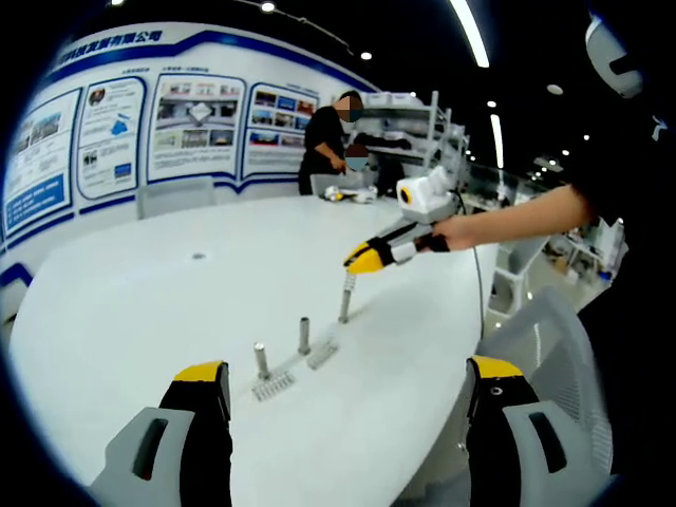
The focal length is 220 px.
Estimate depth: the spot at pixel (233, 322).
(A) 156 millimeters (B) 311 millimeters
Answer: (B) 311 millimeters
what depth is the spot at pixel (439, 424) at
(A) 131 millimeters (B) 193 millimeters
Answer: (B) 193 millimeters
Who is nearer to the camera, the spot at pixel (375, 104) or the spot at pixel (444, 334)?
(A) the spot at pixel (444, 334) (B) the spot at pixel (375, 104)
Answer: (A) the spot at pixel (444, 334)
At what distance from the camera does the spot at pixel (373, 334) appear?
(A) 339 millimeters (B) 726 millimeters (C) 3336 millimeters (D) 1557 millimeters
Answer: (A) 339 millimeters
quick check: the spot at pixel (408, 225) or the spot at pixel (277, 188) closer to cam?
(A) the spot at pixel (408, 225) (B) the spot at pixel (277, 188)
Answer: (A) the spot at pixel (408, 225)
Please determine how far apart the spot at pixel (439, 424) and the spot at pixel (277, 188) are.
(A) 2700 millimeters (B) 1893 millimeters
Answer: (A) 2700 millimeters
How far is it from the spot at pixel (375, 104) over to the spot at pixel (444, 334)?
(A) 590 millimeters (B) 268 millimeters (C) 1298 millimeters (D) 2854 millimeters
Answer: (D) 2854 millimeters
